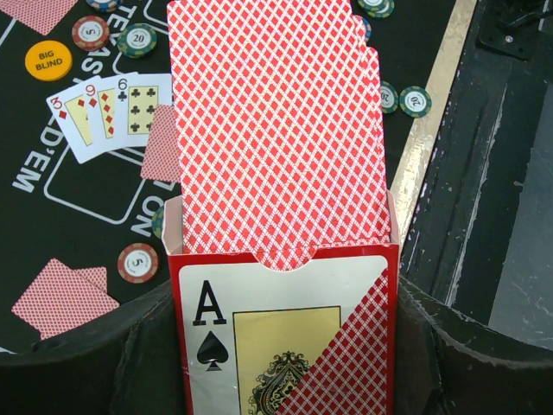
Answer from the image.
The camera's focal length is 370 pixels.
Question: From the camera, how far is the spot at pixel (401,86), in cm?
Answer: about 43.7cm

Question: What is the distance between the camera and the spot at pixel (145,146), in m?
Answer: about 0.426m

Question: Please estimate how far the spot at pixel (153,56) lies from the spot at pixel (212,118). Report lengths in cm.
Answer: about 38.4cm

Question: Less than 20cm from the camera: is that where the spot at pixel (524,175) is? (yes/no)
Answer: no

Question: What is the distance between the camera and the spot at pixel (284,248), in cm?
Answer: about 10.7cm

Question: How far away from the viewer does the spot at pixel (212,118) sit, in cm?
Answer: about 11.6cm

